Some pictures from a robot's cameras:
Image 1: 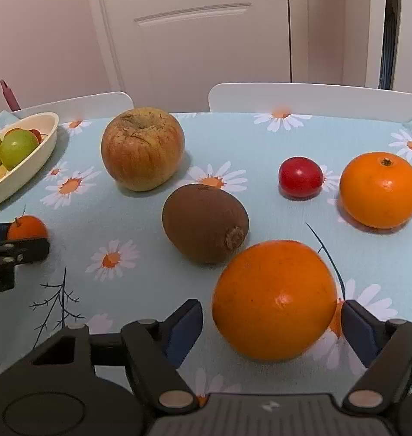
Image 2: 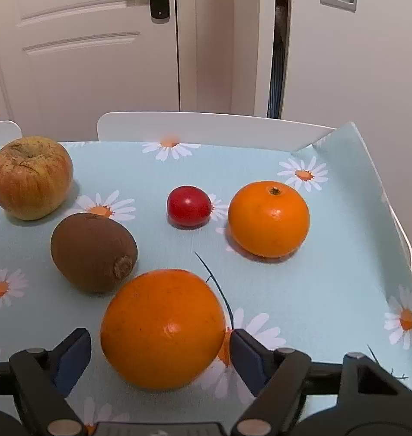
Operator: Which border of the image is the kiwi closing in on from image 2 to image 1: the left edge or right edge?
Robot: right edge
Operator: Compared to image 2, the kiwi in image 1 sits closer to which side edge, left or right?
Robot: right
